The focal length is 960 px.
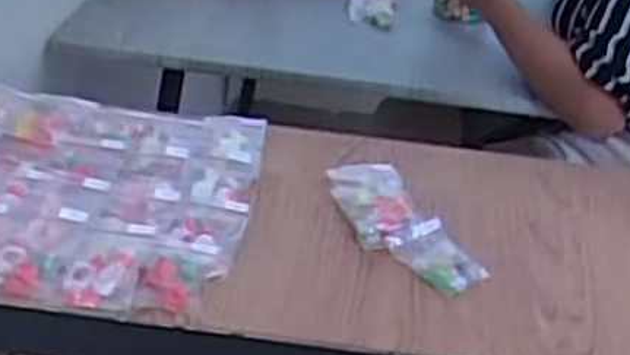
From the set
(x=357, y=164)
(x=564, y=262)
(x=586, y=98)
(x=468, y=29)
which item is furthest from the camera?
(x=468, y=29)

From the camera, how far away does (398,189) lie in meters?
0.851

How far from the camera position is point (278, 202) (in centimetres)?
85.5

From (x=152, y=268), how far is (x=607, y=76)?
2.428 feet

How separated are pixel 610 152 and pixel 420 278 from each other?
856 millimetres

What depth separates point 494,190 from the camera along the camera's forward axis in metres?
0.866

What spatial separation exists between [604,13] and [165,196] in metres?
0.737

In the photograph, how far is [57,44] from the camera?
1317 millimetres

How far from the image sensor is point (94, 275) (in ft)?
2.345

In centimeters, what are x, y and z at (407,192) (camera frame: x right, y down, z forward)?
(8.2, 1.3, 84.9)

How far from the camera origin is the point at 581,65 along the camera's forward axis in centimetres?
123.8

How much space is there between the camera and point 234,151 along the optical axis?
89.2cm

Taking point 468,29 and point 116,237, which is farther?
point 468,29

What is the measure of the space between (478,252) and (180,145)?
0.286m

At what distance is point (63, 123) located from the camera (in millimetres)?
892

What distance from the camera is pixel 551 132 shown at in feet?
5.020

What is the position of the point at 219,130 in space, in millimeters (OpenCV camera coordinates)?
(-87, -43, 910)

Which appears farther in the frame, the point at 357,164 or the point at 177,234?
the point at 357,164

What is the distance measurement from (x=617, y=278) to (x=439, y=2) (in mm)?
844

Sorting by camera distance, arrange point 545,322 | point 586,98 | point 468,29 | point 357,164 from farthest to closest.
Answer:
point 468,29 > point 586,98 > point 357,164 > point 545,322

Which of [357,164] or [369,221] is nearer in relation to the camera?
[369,221]

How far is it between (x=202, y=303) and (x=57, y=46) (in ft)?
2.349

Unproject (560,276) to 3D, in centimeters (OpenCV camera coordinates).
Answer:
(20.3, 8.2, 77.8)
